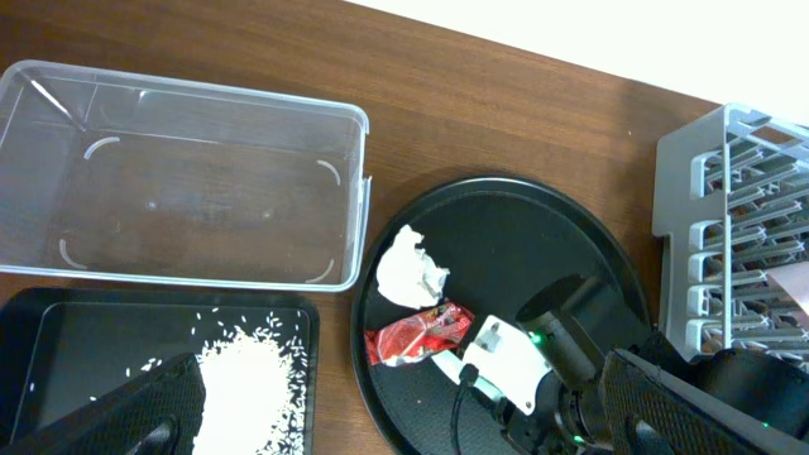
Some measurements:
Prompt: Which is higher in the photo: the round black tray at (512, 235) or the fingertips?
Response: The round black tray at (512, 235) is higher in the photo.

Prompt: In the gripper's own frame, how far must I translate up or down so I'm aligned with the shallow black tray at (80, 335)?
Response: For the arm to point straight at the shallow black tray at (80, 335), its up/down shift in the tool frame is 0.191 metres down.

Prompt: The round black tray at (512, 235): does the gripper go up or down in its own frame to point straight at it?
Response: In the gripper frame, the vertical direction toward the round black tray at (512, 235) is down.

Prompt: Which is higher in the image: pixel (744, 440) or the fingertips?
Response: The fingertips are higher in the image.

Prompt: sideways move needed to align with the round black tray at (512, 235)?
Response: The off-center distance of the round black tray at (512, 235) from the gripper centerline is 0.129 metres to the right.

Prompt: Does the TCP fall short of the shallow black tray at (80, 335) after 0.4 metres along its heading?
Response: No.

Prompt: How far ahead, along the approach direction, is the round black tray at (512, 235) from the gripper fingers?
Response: Only counting the approach direction, the round black tray at (512, 235) is forward of the fingertip plane by 0.388 metres.

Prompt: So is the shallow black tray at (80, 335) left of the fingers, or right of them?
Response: In this image, the shallow black tray at (80, 335) sits on the gripper's left.

